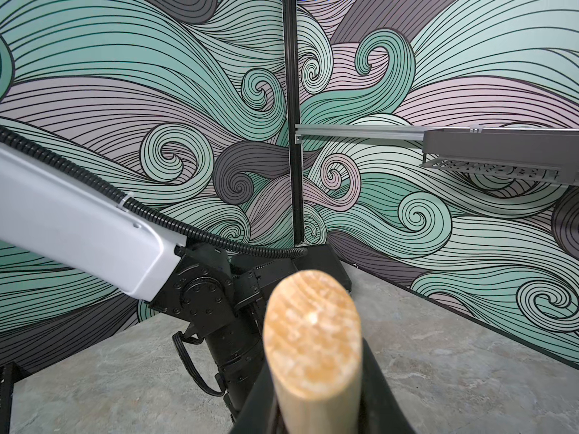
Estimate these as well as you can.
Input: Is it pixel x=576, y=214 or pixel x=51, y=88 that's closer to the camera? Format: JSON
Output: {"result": "pixel x=576, y=214"}
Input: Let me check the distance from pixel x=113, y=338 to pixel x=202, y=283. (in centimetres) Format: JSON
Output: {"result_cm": 48}
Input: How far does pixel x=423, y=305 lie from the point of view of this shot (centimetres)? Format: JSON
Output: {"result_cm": 59}
